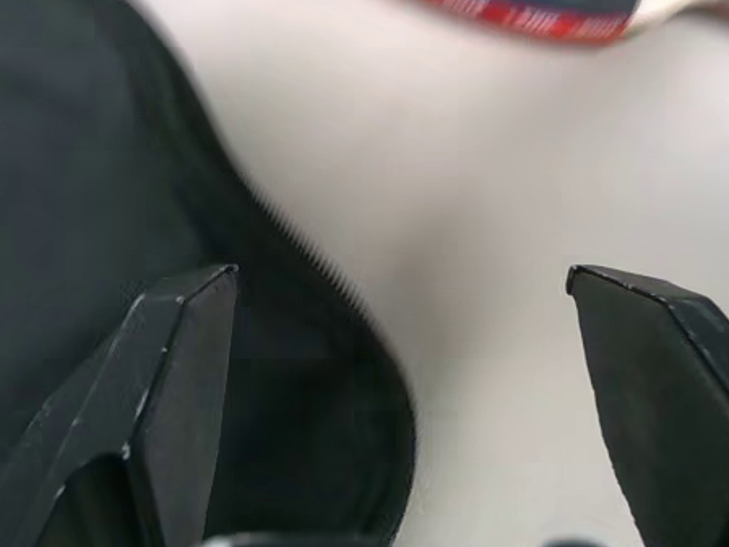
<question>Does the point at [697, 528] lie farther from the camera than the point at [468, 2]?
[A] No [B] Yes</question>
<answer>[A]</answer>
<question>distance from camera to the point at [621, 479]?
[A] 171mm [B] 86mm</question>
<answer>[B]</answer>
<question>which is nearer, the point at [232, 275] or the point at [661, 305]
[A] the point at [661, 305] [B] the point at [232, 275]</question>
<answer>[A]</answer>
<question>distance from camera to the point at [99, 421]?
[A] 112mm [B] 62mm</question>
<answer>[B]</answer>
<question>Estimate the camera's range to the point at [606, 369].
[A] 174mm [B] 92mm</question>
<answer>[B]</answer>
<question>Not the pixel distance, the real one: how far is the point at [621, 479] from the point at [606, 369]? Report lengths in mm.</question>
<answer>15mm</answer>
